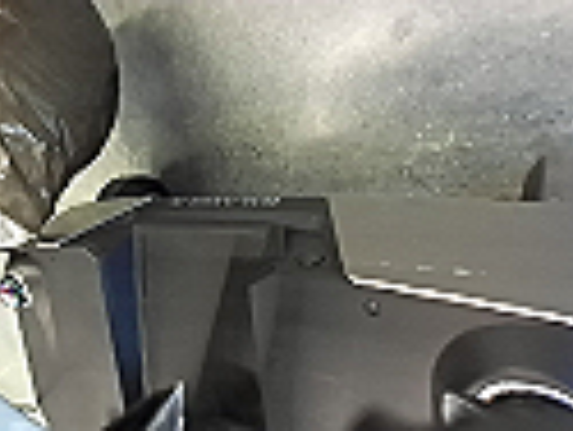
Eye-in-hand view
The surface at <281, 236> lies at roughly 32.0 centimetres from the camera.
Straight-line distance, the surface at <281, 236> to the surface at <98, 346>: 26.2 centimetres.
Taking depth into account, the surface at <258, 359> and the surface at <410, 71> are 33.3 centimetres apart.
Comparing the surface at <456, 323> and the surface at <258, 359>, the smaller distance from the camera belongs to the surface at <456, 323>.
